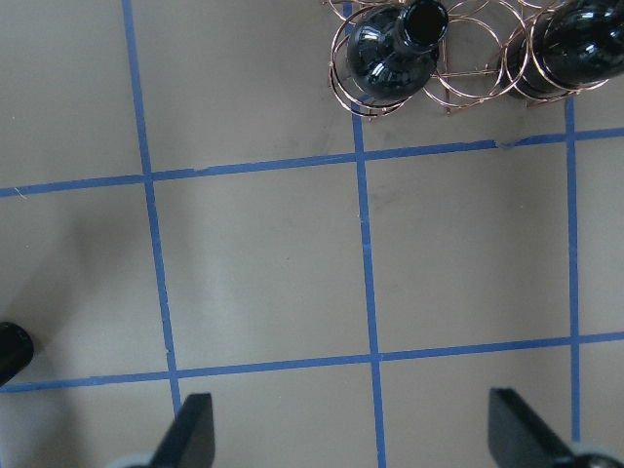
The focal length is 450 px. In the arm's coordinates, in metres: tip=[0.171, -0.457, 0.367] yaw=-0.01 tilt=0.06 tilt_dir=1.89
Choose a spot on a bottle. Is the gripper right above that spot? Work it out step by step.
Bottle: at (408, 29)
Spot straight below the gripper: (331, 265)
Gap right in the picture ≈ 0.041 m
Gap up in the picture ≈ 0.165 m
Picture right, in the arm's axes = (cos(yaw), sin(yaw)) = (cos(-0.01), sin(-0.01)) = (1.000, -0.010)
Picture up, in the arm's axes = (-sin(yaw), cos(yaw)) = (0.010, 1.000)
Move = gap right × picture right + gap up × picture up = 0.041 × (1.000, -0.010) + 0.165 × (0.010, 1.000) = (0.043, 0.165) m
Target = tip + move = (0.171, -0.457) + (0.043, 0.165) = (0.214, -0.292) m
Length of the move = √(0.043² + 0.165²) = 0.171 m
Lined up (within 0.02 m)? 0.171 ≥ 0.02, so no
